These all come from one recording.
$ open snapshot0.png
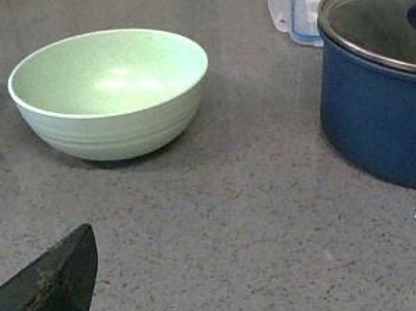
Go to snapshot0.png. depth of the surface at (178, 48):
16.3 in
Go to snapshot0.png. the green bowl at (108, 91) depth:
17.1 in
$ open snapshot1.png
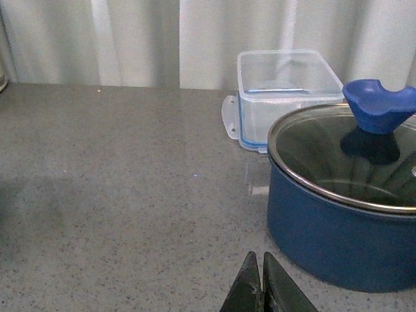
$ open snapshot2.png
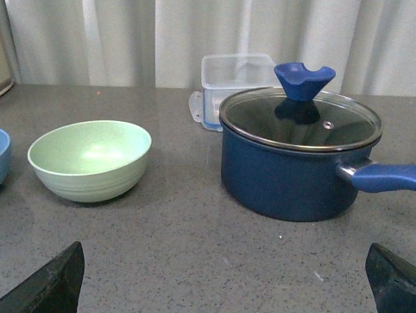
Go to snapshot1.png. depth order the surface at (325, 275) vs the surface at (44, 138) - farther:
the surface at (44, 138)
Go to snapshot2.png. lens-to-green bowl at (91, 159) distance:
16.6 in
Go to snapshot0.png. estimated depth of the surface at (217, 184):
14.2 in
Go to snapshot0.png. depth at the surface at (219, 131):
16.2 in
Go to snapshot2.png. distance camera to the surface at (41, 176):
13.2 in
